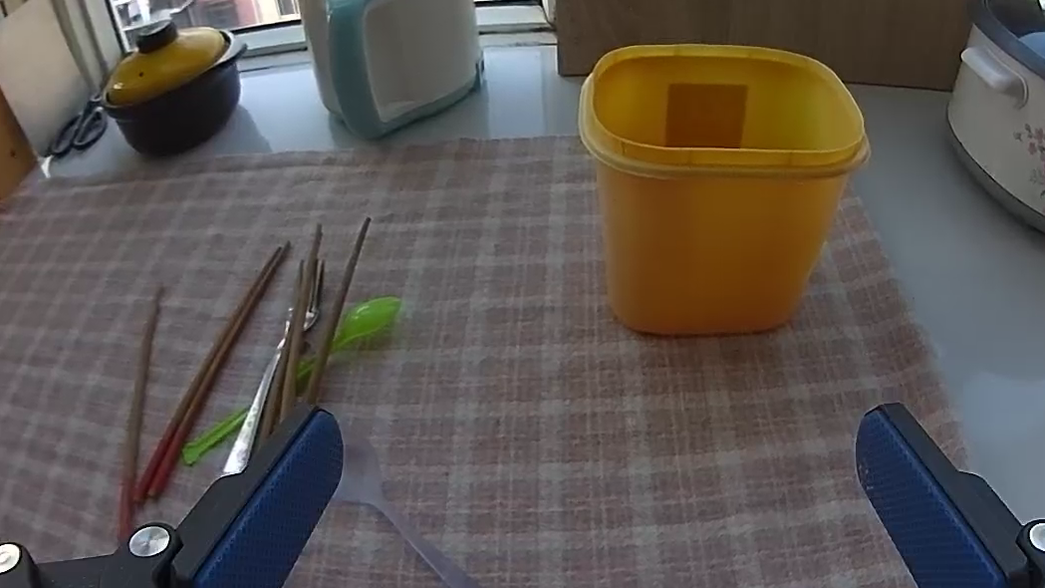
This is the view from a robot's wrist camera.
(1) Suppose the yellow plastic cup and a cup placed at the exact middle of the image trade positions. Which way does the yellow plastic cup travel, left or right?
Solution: left
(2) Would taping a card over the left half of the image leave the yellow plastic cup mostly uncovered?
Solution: yes
